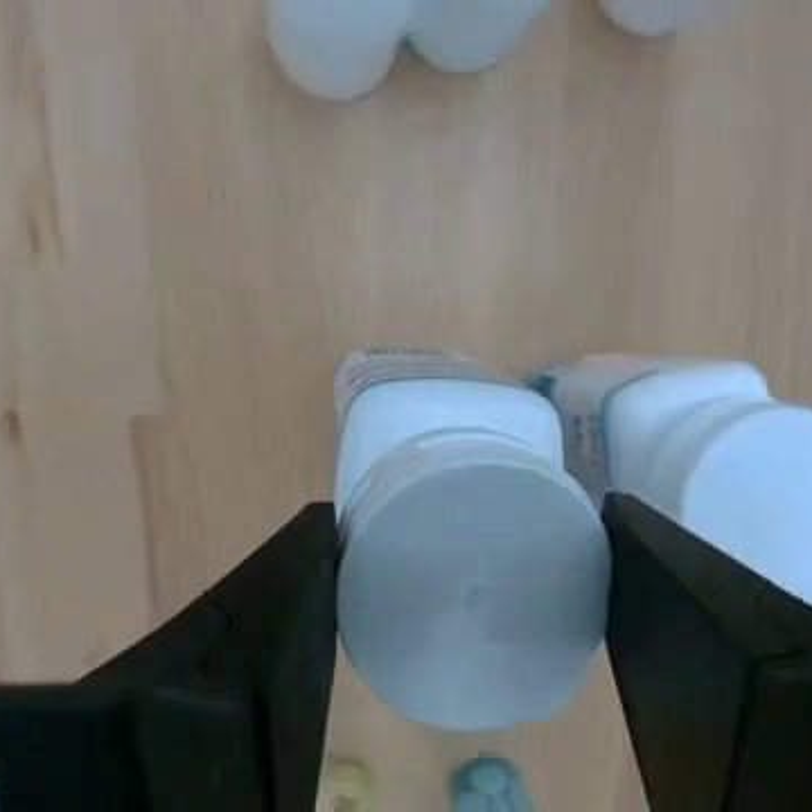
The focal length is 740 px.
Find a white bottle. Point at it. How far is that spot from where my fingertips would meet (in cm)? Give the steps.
Where the fingertips would meet: pixel (450, 537), depth ≈ 10.9 cm
White bottle: pixel (472, 531), depth ≈ 9.2 cm
Ahead = object depth - fingertip depth = 9.2 - 10.9 = -1.7 cm
Right of the fingertips ≈ 0.1 cm
Down from the fingertips ≈ -0.4 cm
Straight-line distance = √(ahead² + right² + down²) = √((-1.7)² + 0.1² + (-0.4)²) = 1.7 cm
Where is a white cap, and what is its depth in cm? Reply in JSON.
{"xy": [763, 483], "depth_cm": 13.1}
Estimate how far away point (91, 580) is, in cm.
34.6
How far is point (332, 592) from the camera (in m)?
0.09
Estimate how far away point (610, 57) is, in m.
0.20
